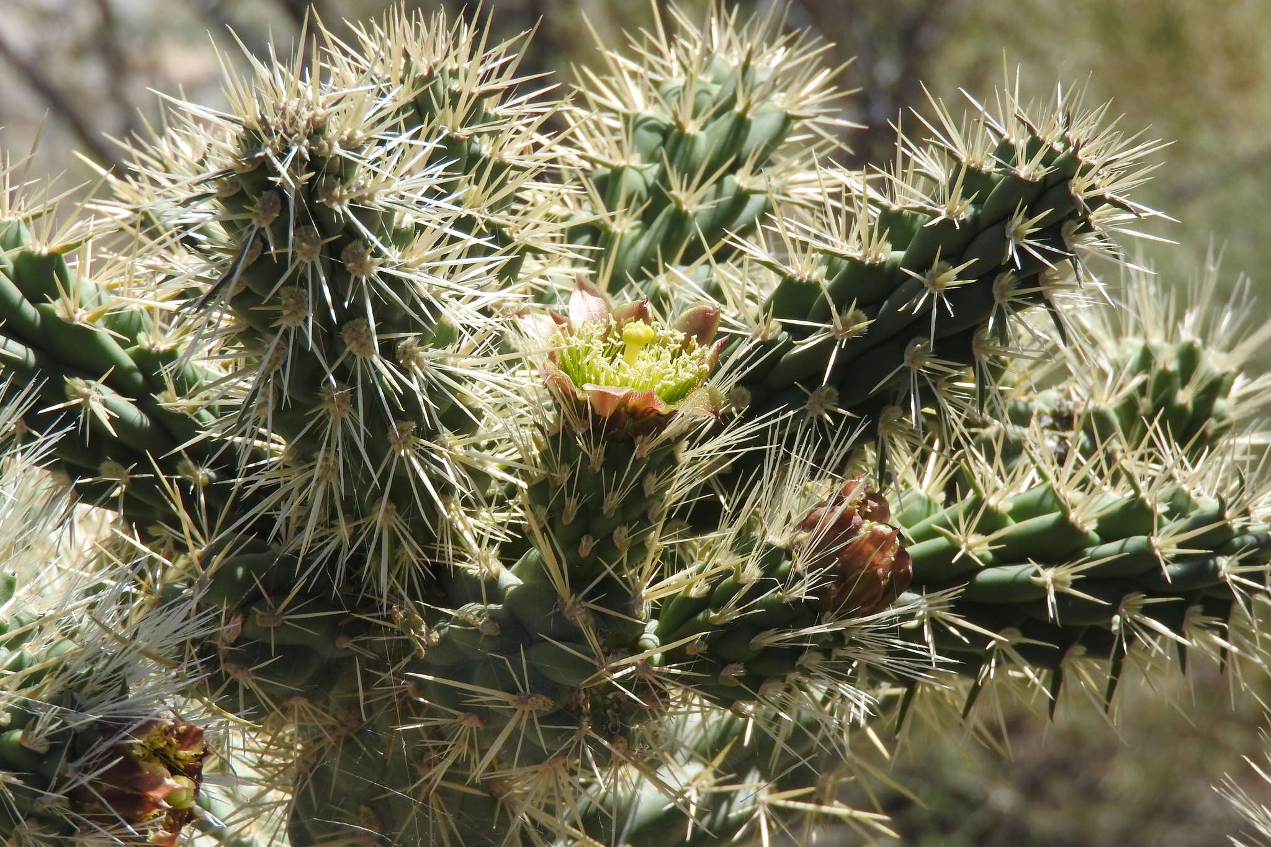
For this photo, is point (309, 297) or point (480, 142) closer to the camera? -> Point (309, 297).
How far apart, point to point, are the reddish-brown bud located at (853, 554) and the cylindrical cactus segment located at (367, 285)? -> About 11.4 centimetres.
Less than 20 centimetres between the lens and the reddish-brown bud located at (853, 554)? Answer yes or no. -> No.
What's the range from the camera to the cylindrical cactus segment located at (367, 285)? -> About 32.0 centimetres.
